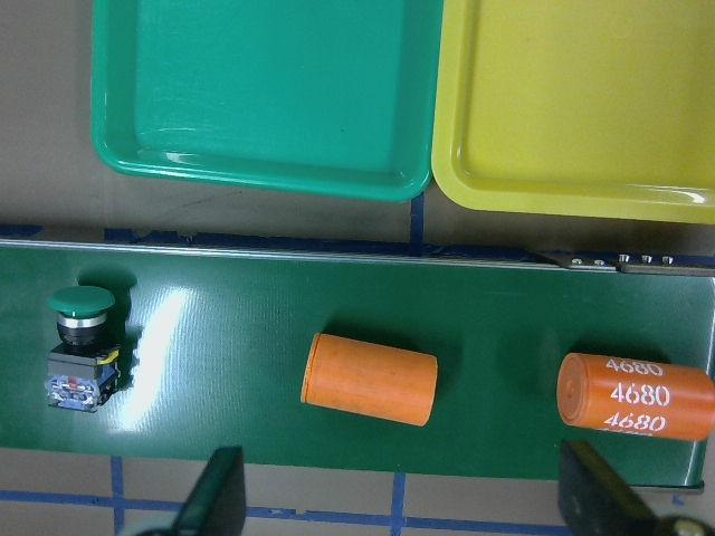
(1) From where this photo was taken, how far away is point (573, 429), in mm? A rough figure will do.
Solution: 352
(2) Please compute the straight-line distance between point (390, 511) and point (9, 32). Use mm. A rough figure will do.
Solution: 489
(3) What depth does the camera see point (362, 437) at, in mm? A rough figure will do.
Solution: 358
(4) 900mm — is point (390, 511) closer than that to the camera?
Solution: Yes.
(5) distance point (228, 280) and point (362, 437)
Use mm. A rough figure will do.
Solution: 141
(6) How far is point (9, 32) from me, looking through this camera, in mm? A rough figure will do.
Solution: 390
